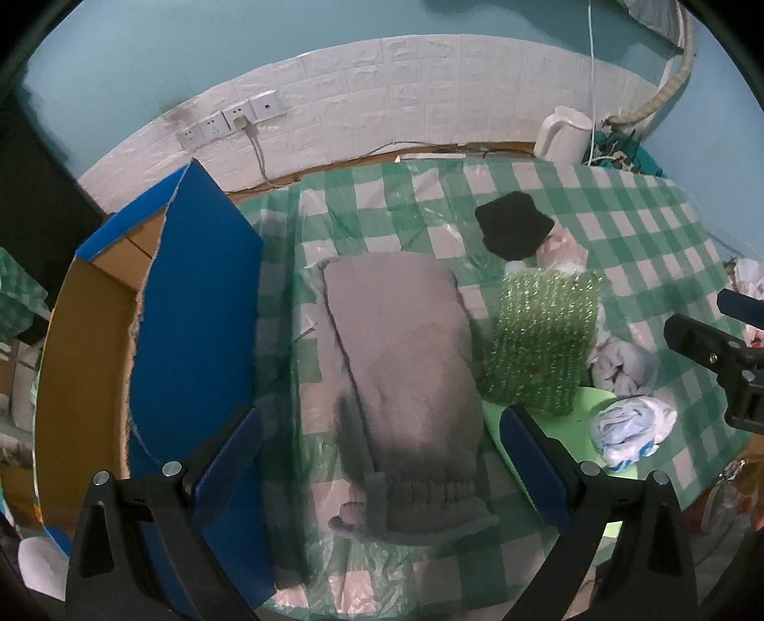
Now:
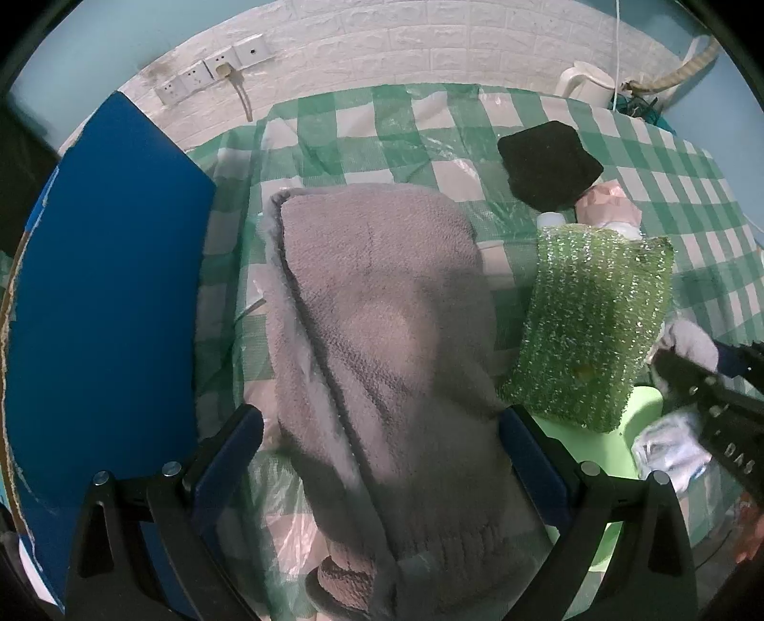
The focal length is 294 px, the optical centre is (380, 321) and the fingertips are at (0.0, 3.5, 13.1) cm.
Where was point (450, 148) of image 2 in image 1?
[440, 216]
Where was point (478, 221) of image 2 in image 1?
[461, 272]
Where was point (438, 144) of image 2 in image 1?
[432, 212]
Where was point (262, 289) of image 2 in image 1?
[313, 321]
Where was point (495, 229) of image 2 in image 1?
[473, 276]
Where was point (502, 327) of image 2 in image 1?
[478, 345]
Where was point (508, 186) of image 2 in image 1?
[483, 243]
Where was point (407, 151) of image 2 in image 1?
[409, 219]
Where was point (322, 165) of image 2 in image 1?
[346, 229]
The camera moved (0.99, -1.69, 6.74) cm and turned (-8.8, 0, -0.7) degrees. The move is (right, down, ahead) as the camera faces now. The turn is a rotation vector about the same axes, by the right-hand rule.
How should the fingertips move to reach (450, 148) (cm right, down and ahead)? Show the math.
In image 1: (440, 216)
Lens distortion: too large to triangulate
Estimated depth ≈ 17.2 cm
Right of the camera ≈ 4.8 cm
Down from the camera ≈ -11.9 cm
From the fingertips = (right, down, depth) - fingertips = (4.8, -11.9, 17.2) - (0.0, 3.5, 13.1) = (4.8, -15.4, 4.1) cm
Is that point where the fingertips would close? no
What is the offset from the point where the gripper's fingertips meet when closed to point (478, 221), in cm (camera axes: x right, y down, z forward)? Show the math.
In image 1: (461, 272)
Lens distortion: too large to triangulate
Estimated depth ≈ 16.2 cm
Right of the camera ≈ 5.9 cm
Down from the camera ≈ -6.0 cm
From the fingertips = (right, down, depth) - fingertips = (5.9, -6.0, 16.2) - (0.0, 3.5, 13.1) = (5.9, -9.5, 3.1) cm
Is that point where the fingertips would close? no
